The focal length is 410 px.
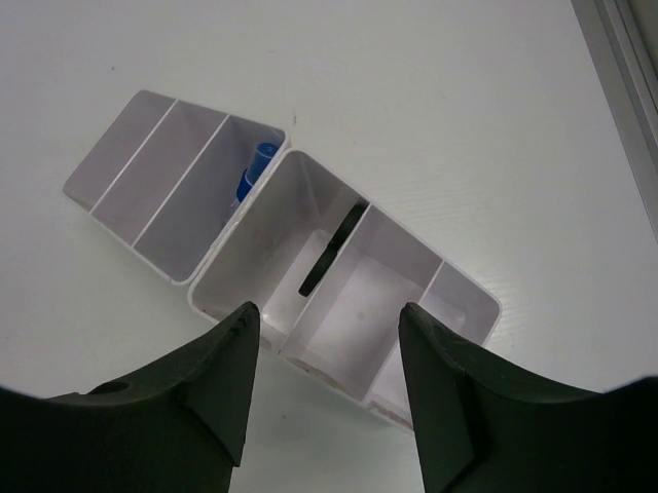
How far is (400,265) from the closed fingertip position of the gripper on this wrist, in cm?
14.9

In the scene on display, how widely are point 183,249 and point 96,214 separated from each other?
57 millimetres

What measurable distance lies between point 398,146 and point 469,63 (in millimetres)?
105

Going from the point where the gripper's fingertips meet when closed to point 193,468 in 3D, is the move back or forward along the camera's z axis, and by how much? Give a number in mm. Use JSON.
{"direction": "back", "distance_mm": 70}

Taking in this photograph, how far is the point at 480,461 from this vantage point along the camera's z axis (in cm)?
6.9

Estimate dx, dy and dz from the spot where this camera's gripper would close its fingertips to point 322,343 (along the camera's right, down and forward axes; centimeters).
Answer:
(-0.7, 4.8, 15.8)

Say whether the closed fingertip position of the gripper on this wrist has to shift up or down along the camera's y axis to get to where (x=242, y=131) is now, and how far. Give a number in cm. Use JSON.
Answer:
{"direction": "up", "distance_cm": 9.1}

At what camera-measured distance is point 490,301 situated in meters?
0.24

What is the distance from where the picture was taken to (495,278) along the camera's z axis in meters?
0.32

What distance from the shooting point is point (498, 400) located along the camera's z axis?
0.201 feet

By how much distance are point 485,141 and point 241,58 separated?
232 millimetres

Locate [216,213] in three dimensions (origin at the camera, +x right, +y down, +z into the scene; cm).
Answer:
(-7.6, -2.3, 26.0)

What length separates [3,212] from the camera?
34.5 centimetres

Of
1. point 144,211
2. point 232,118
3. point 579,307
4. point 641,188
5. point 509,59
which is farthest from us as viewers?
point 509,59

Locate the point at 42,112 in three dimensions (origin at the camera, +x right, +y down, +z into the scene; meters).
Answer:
(-0.267, -0.125, 0.366)

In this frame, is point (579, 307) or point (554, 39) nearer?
point (579, 307)

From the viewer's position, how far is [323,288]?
8.37 inches

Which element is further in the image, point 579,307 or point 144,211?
point 579,307

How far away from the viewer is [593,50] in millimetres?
368

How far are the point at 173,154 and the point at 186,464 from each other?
9.77 inches

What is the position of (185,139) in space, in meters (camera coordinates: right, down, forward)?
(-0.105, -0.078, 0.284)

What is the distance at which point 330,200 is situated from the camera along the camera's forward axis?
24.4 centimetres

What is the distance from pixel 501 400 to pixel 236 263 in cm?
17.5

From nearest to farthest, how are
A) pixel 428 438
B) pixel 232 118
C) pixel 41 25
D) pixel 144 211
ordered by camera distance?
pixel 428 438 → pixel 232 118 → pixel 144 211 → pixel 41 25

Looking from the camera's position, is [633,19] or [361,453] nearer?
[361,453]

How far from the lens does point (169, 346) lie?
1.029 ft

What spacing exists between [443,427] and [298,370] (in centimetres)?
12.2
